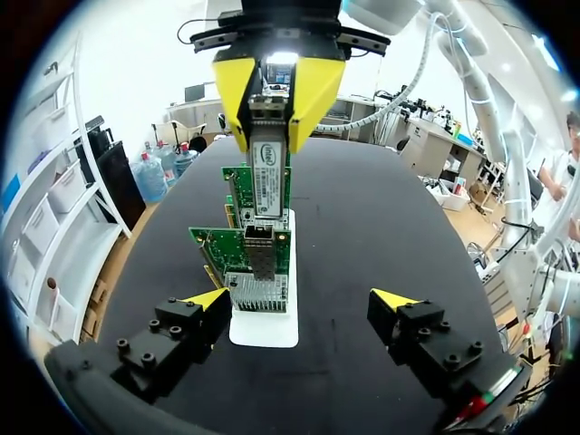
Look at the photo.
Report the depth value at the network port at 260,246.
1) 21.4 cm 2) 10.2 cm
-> 2
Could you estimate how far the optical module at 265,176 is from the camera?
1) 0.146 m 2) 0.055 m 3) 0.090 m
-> 3
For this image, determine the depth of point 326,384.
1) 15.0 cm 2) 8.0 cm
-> 1
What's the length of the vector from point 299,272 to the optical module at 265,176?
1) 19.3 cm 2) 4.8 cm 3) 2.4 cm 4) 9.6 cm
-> 1
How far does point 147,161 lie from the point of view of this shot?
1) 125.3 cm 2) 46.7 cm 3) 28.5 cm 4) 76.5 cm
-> 1
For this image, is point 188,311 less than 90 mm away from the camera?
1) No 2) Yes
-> 2
